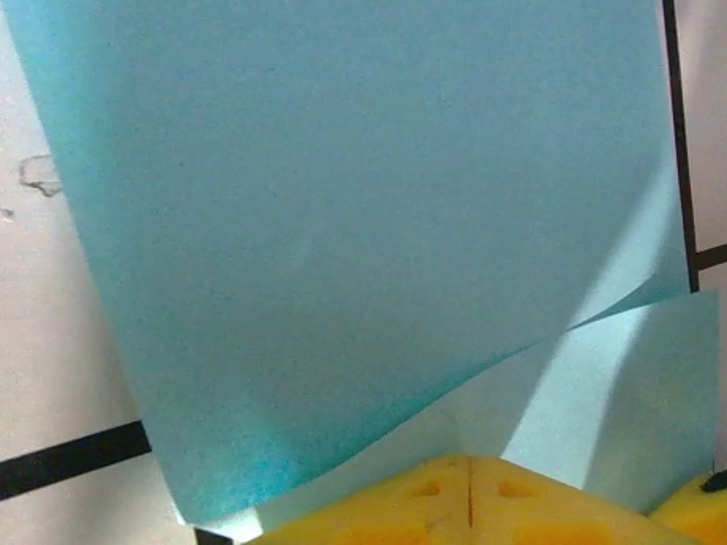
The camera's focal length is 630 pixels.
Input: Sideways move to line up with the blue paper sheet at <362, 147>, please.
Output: About 1.4 centimetres to the left.
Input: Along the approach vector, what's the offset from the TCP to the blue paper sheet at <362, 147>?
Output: It's 1.4 centimetres.
